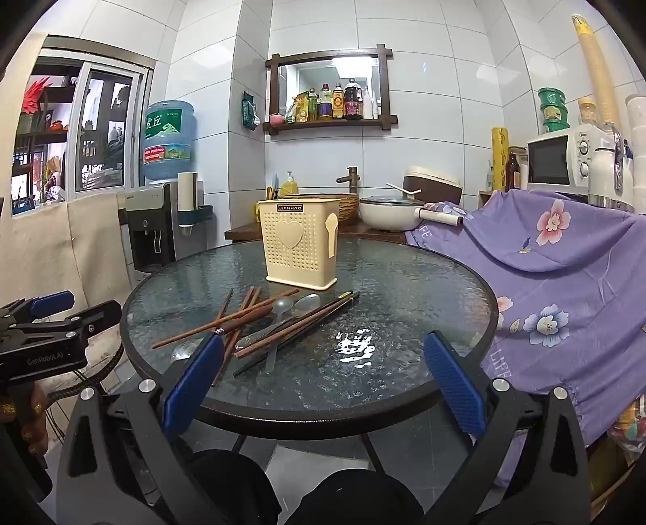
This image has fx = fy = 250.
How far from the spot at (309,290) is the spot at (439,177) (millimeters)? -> 945 millimeters
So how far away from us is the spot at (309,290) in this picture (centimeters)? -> 44.4 centimeters
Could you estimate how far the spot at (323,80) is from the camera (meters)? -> 1.213 meters
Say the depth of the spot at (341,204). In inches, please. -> 40.2 inches
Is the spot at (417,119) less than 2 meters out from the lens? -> yep
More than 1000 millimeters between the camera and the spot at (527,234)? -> nope
